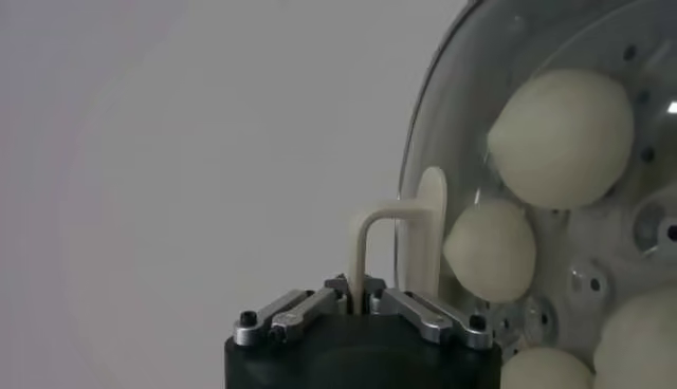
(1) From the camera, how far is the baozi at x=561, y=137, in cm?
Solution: 18.4 cm
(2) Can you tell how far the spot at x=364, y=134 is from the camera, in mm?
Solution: 451 mm
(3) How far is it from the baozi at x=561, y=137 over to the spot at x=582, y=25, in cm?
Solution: 7.2 cm
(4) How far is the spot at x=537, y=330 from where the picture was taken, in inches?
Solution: 9.6 in
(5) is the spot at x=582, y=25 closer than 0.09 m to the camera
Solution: no
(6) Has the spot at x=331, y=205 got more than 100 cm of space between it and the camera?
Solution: no
